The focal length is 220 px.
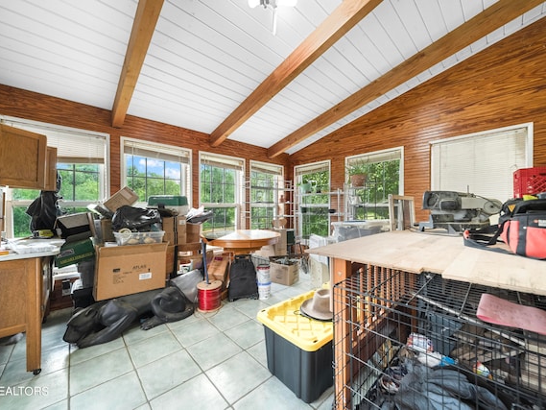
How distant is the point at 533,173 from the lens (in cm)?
214

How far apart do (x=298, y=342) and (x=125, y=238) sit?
1.83 meters

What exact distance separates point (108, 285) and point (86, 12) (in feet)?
7.44

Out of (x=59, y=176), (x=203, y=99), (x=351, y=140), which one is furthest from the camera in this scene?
(x=351, y=140)

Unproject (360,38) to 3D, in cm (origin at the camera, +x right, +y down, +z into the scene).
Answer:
(98, -188, 250)

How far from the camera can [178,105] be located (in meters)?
2.99

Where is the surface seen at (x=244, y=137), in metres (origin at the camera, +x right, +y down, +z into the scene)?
(-0.56, -1.29, 4.20)

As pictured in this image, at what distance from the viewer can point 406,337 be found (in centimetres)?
163

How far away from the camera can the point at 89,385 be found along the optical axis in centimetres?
136

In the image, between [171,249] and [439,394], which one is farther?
[171,249]

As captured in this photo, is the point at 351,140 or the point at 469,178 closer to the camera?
the point at 469,178

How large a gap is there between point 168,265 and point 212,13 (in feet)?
8.49

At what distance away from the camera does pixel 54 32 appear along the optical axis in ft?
5.94

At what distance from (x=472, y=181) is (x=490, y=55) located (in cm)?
165

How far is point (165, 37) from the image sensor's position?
2.08 m

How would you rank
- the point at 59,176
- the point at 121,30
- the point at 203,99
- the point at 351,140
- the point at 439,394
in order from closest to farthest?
1. the point at 439,394
2. the point at 121,30
3. the point at 59,176
4. the point at 203,99
5. the point at 351,140

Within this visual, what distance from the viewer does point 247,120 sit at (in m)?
3.57

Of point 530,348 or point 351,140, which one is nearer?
point 530,348

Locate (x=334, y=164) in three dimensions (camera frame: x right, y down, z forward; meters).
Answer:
(1.24, -0.82, 4.50)

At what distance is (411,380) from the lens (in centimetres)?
101

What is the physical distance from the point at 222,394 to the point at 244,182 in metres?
3.47

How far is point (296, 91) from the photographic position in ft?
10.5

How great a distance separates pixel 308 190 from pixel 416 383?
12.0ft
